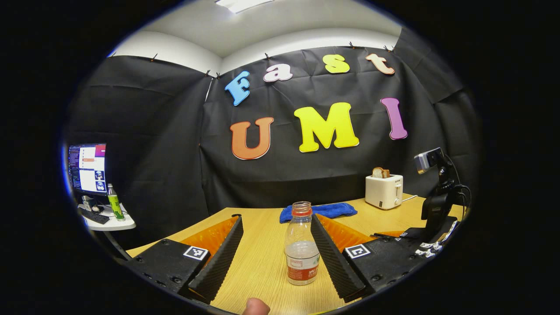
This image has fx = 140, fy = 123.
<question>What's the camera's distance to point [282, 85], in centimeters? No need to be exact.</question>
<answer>Approximately 81 centimeters.</answer>
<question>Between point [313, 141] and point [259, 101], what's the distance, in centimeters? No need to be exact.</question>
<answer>Approximately 46 centimeters.</answer>
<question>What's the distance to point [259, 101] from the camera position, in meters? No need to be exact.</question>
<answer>Approximately 0.84 meters.</answer>
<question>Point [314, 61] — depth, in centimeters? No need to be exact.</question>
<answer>Approximately 78 centimeters.</answer>
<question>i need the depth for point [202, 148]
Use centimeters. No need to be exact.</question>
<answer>Approximately 88 centimeters.</answer>
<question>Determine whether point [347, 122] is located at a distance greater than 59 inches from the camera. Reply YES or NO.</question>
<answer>NO.</answer>
